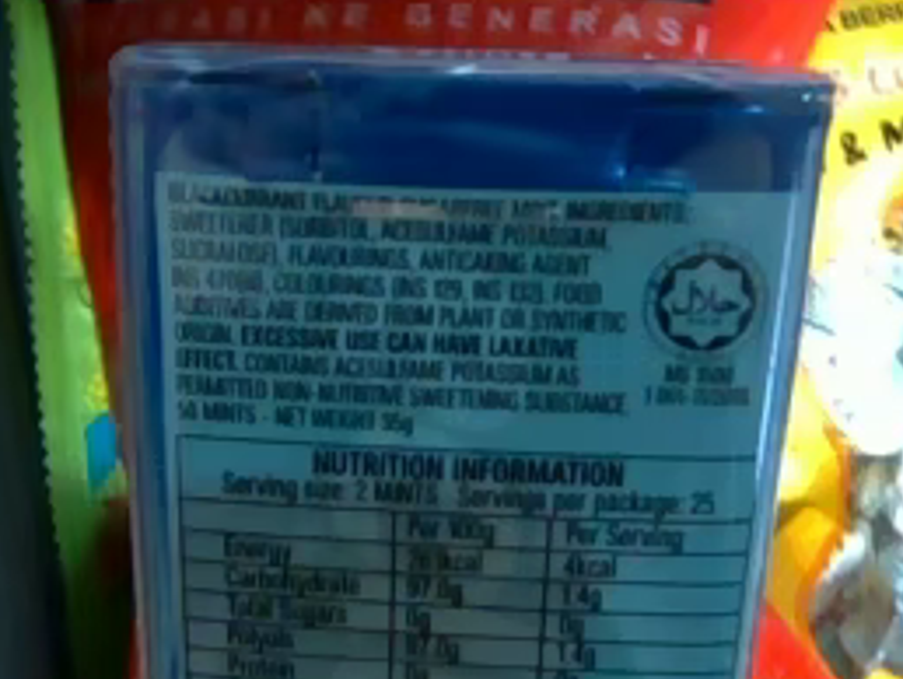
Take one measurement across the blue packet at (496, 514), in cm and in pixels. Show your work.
True size: about 3.6 cm
Opposite edges: (134, 514), (771, 514)
Size in pixels = 771 - 134 = 637 px
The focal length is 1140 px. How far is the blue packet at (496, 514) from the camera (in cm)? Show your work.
Depth = focal length * true size / size in pixels = 1140 * 3.6 / 637 = 6.4 cm
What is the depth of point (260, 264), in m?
0.061
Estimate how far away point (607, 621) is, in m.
0.065
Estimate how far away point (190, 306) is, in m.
0.062
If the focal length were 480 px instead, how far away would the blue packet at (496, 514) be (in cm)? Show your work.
Depth = focal length * true size / size in pixels = 480 * 3.6 / 637 = 2.7 cm
